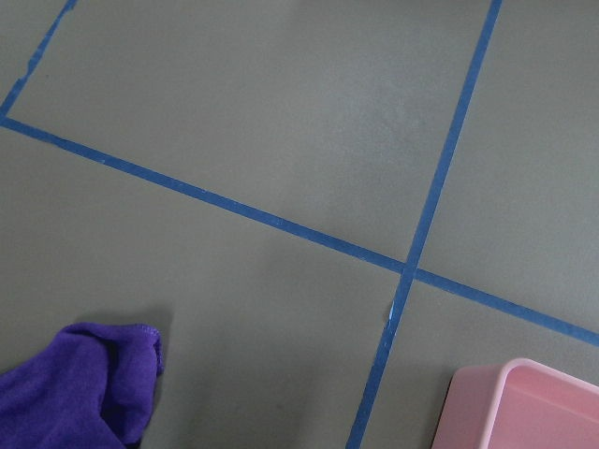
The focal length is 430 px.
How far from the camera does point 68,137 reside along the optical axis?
1.299 feet

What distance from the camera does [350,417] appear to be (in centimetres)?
33.4

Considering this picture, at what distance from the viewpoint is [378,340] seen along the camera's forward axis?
0.349 metres

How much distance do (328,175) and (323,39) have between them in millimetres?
141

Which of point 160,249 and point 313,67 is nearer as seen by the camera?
point 160,249

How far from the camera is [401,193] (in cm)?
38.1

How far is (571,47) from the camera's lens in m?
0.419

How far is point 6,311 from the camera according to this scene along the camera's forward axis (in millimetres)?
356

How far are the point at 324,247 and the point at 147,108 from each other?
0.209 metres

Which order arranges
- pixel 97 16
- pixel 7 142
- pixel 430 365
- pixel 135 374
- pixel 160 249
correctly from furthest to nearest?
pixel 97 16 → pixel 7 142 → pixel 160 249 → pixel 430 365 → pixel 135 374

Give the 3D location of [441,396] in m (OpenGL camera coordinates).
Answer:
(0.110, -0.135, -0.338)

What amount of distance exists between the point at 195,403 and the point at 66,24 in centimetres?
38.0

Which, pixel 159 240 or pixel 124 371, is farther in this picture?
pixel 159 240

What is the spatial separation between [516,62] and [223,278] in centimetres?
34.2

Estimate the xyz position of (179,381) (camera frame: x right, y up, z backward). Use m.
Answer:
(-0.096, -0.125, -0.342)

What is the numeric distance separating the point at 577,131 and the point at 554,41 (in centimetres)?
9.7

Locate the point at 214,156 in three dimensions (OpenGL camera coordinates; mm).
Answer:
(-78, 60, -391)

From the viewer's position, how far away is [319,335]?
0.350 m

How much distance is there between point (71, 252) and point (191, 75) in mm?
194

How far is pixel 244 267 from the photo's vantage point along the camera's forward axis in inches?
14.37

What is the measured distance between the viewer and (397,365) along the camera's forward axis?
344 millimetres

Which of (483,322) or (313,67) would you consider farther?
(313,67)

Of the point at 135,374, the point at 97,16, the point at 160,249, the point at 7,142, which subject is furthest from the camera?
the point at 97,16
